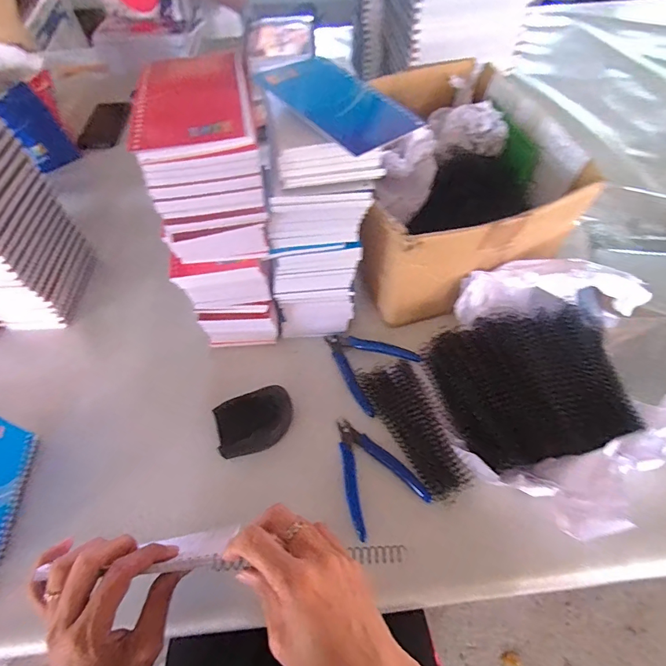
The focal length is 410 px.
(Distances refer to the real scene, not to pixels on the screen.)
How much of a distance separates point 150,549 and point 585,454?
1.271 feet

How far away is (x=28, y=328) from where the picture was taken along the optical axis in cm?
52.8

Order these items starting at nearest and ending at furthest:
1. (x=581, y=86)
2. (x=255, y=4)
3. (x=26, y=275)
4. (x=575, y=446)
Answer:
1. (x=575, y=446)
2. (x=26, y=275)
3. (x=581, y=86)
4. (x=255, y=4)

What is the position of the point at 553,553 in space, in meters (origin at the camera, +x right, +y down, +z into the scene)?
(0.213, 0.213, 0.394)

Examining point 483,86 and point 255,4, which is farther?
point 255,4

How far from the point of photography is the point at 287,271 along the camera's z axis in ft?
1.353

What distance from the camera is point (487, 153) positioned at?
0.540 meters

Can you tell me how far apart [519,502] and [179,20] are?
1.010 m

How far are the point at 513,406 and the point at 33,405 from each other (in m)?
0.534

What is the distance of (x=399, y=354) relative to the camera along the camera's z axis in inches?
19.41

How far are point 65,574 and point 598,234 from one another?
0.707m

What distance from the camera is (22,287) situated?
1.530 ft

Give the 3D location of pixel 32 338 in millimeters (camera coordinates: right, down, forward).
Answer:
(-383, 7, 521)

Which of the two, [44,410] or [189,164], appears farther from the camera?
[44,410]

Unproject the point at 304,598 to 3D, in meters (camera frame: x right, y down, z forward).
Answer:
(-0.017, 0.160, 0.246)

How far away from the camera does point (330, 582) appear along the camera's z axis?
0.846ft

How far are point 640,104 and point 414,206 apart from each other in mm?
571

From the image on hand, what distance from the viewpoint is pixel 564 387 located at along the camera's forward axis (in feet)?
1.365

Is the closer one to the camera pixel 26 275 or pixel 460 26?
pixel 26 275

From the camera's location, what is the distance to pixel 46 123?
0.651 m

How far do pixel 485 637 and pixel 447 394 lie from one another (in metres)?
0.887

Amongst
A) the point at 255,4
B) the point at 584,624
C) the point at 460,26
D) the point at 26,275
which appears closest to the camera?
the point at 26,275

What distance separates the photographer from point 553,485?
1.238 ft
